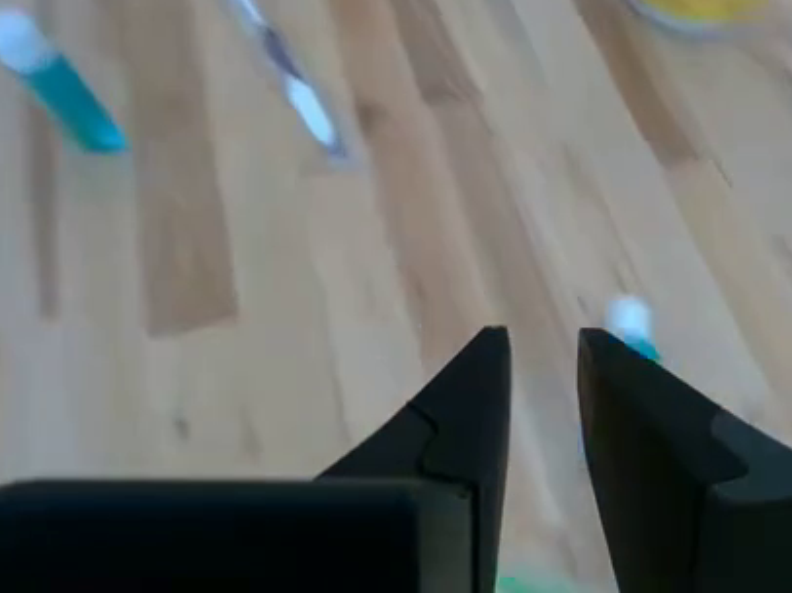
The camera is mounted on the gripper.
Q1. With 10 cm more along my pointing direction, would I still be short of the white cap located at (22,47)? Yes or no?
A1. yes

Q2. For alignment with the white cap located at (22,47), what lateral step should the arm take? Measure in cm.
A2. 23.6 cm left

